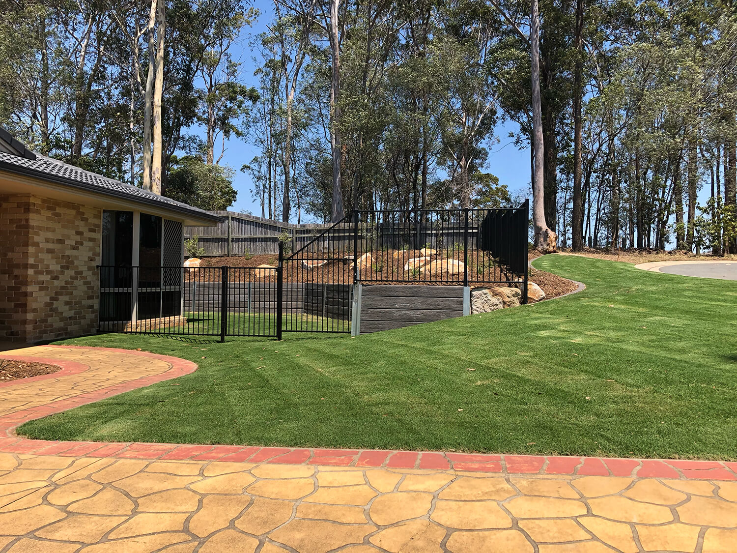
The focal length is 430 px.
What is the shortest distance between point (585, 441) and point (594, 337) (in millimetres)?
3003

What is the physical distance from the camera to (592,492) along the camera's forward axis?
2.49m

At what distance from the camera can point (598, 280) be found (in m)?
11.3

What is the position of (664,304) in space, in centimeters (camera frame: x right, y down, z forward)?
(514, 48, 745)

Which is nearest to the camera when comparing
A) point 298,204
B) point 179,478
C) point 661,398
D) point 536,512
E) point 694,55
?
point 536,512

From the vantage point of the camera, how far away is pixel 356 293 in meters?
8.72

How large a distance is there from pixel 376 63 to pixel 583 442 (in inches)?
955

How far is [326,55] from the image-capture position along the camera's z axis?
27.8 m

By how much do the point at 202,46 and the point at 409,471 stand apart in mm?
31661

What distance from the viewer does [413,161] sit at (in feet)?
92.2

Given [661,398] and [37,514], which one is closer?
[37,514]

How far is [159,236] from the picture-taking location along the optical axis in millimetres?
10742

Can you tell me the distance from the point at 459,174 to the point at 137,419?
26140 mm

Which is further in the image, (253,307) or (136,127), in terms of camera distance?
(136,127)

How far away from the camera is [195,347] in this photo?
26.7 ft

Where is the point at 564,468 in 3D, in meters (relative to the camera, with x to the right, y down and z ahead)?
(1.27, 1.25, 2.79)

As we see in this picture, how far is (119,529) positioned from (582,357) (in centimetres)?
464

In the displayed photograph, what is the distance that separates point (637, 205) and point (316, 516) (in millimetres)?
27682

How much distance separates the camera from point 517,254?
9234mm

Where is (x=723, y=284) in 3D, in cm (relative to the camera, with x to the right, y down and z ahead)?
(767, 17, 925)

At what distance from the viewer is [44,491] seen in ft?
8.68

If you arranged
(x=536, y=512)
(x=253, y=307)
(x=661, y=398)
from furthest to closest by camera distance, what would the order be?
(x=253, y=307) → (x=661, y=398) → (x=536, y=512)
